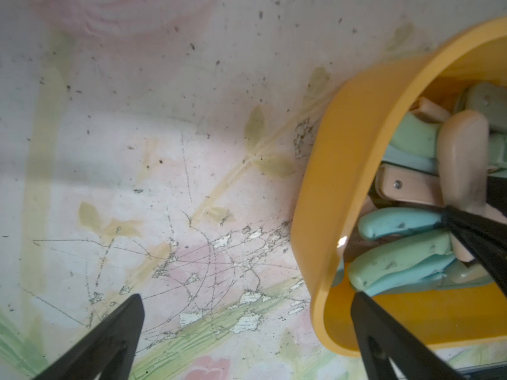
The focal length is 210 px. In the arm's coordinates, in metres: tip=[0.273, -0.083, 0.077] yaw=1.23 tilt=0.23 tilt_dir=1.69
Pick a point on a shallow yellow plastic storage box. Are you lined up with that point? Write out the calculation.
Shallow yellow plastic storage box: pixel (477, 310)
Spot straight below the gripper: (230, 227)
Gap right in the picture ≈ 0.192 m
Gap up in the picture ≈ -0.069 m
Picture right, in the arm's axes = (cos(yaw), sin(yaw)) = (cos(1.23), sin(1.23)) = (0.334, 0.942)
Picture up, in the arm's axes = (-sin(yaw), cos(yaw)) = (-0.942, 0.334)
Move = gap right × picture right + gap up × picture up = 0.192 × (0.334, 0.942) + (-0.069) × (-0.942, 0.334) = (0.129, 0.158) m
New position = tip + move = (0.273, -0.083) + (0.129, 0.158) = (0.402, 0.075) m
Length of the move = √(0.129² + 0.158²) = 0.204 m
Lined up (within 0.02 m)? 0.204 ≥ 0.02, so no
